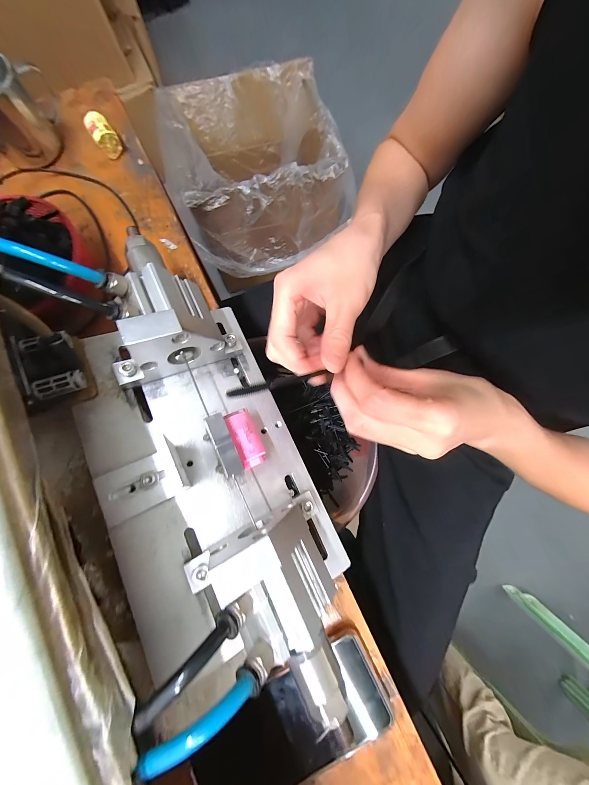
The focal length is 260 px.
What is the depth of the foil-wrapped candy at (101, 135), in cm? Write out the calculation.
Edge pixels: (86, 112), (121, 156)
Physical size: about 6.7 cm
Size in pixels = sqrt((121 - 86)^2 + (156 - 112)^2) = 56 px
Depth = focal length * physical size / size in pixels = 260 * 6.7 / 56 = 31.1 cm
